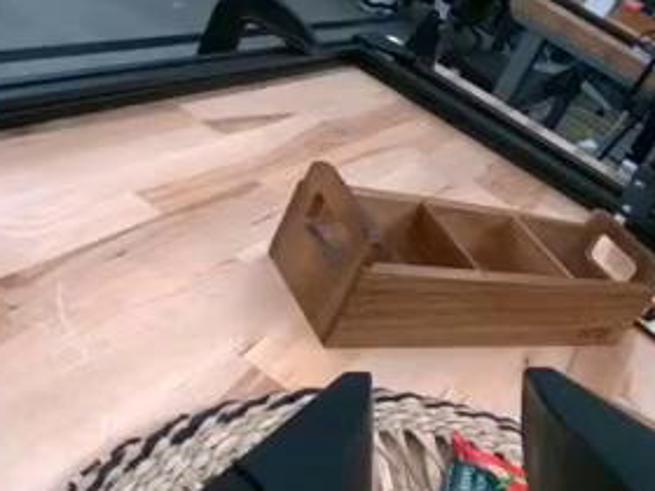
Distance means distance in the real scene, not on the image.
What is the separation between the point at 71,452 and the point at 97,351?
5.4cm

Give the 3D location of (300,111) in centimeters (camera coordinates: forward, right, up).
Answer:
(62.4, -2.1, 10.9)

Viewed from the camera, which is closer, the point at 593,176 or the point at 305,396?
the point at 305,396

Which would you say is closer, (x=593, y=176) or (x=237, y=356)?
(x=237, y=356)

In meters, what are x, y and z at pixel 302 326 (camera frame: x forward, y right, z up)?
(0.381, -0.012, -0.041)

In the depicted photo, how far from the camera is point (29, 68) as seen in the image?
240.7 cm

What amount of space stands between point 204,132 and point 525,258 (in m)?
0.229

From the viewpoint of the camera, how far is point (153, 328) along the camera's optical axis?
0.337m

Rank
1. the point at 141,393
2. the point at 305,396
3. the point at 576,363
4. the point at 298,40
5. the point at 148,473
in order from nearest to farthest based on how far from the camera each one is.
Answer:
1. the point at 148,473
2. the point at 141,393
3. the point at 305,396
4. the point at 576,363
5. the point at 298,40

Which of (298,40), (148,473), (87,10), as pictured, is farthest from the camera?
(87,10)

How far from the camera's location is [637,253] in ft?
1.633

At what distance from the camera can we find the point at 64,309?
32.5 cm

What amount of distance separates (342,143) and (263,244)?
19.6 cm

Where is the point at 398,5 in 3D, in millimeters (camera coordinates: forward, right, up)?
(4877, 462, 1527)

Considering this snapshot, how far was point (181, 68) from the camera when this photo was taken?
558mm

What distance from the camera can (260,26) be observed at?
0.701 metres

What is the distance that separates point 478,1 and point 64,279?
11.839 feet

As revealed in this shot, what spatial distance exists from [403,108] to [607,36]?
4.041ft

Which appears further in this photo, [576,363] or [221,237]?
[576,363]

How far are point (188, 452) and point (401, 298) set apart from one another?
143 mm

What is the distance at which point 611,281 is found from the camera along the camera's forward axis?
460 millimetres

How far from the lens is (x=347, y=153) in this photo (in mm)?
594

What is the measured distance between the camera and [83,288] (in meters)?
0.341
